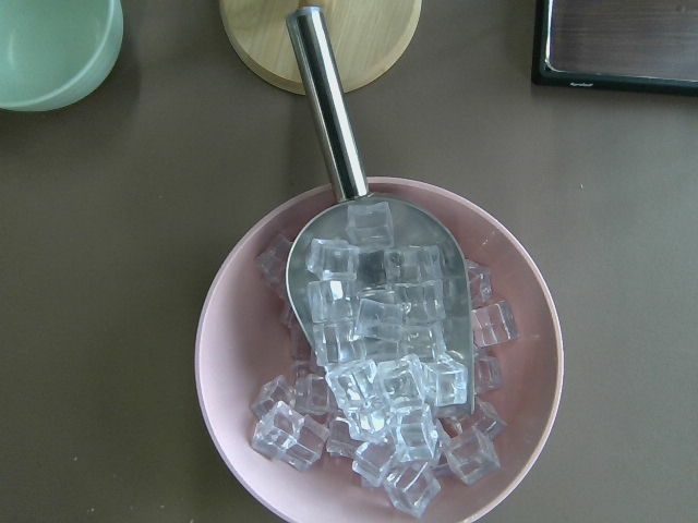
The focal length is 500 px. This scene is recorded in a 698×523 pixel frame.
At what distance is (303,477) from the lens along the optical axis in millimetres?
303

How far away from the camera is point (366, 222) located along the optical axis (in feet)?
0.91

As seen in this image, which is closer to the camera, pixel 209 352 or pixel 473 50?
pixel 209 352

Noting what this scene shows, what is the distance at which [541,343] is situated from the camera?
11.33 inches

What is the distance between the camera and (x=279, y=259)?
0.31 metres

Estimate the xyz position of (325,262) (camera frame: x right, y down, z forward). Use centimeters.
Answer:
(-1.4, 0.1, 28.4)

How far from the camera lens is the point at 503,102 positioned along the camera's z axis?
0.38 meters

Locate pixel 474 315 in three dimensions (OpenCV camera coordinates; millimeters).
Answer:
(78, 35, 317)

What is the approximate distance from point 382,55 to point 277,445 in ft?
0.91

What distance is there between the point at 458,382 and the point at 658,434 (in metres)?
0.19

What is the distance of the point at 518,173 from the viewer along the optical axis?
0.37 m

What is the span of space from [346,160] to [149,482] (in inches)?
11.09

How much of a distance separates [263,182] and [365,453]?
8.07 inches

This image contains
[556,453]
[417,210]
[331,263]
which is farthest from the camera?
[556,453]

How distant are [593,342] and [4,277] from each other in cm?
43.9

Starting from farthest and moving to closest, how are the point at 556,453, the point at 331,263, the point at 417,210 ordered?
the point at 556,453 → the point at 331,263 → the point at 417,210

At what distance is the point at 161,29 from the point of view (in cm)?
38.6

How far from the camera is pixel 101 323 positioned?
1.232ft

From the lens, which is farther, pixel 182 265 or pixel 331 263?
pixel 182 265

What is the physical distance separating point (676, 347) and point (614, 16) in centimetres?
24.5

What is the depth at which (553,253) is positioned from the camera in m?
0.37

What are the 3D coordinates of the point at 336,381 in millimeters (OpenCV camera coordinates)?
(-8, 69, 284)

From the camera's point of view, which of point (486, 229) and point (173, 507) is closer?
point (486, 229)
